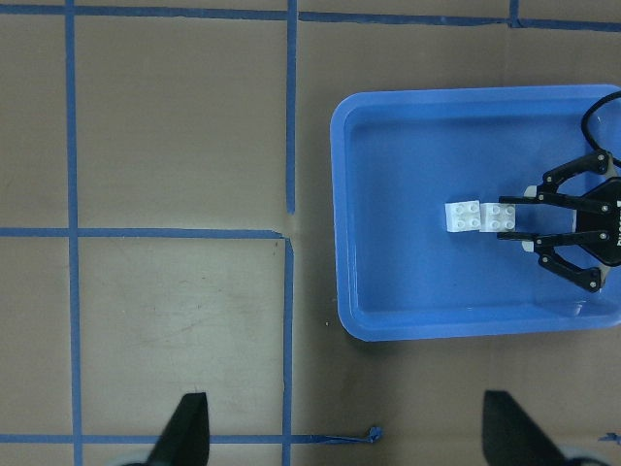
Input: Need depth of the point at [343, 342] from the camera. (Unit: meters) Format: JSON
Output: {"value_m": 0.521}
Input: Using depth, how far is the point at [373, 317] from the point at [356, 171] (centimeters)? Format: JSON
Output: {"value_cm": 16.8}
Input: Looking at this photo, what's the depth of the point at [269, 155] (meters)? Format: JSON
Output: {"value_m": 0.504}
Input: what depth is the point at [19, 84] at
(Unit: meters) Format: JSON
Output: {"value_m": 0.490}
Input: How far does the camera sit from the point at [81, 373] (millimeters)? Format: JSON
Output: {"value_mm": 513}
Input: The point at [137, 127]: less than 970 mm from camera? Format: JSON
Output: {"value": true}
